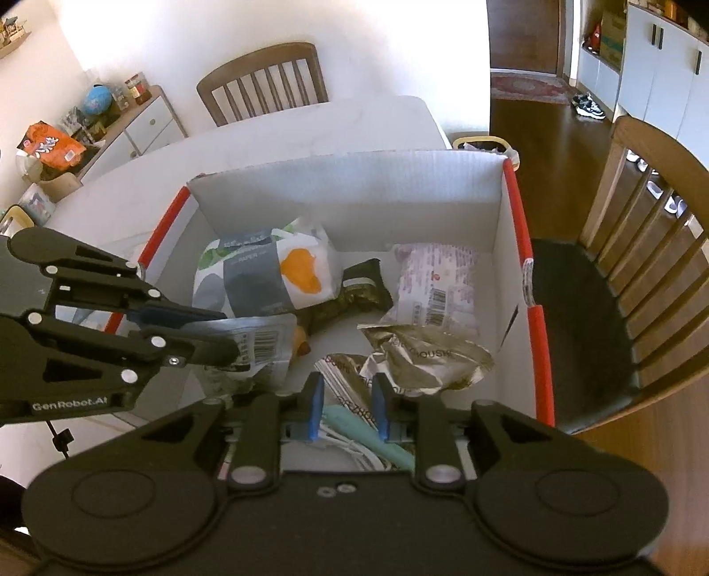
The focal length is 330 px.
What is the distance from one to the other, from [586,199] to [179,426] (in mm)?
1756

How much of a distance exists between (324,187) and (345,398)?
0.164m

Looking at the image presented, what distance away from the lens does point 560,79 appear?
6.160ft

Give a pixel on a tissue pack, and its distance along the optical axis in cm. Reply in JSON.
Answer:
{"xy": [270, 270], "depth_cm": 23.2}

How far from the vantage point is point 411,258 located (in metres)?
0.242

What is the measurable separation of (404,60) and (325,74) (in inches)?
11.70

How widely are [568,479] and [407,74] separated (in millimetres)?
1285

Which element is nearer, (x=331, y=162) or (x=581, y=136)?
(x=331, y=162)

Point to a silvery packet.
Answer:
[266, 341]

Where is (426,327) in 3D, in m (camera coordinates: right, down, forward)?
(0.054, 0.017, 0.221)

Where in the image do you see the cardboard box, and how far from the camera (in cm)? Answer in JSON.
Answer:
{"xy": [355, 186], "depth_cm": 25.0}

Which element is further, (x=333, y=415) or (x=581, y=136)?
(x=581, y=136)

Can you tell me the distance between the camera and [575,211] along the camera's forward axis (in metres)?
1.215

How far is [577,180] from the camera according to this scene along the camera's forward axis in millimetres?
1306

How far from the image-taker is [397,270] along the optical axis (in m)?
0.293

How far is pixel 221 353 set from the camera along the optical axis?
16.5 cm

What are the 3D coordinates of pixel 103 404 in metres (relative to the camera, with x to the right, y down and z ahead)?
(-0.093, 0.039, 0.096)

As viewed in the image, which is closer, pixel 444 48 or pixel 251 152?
pixel 251 152

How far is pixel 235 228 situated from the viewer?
310 millimetres

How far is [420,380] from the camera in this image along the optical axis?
19.9 cm
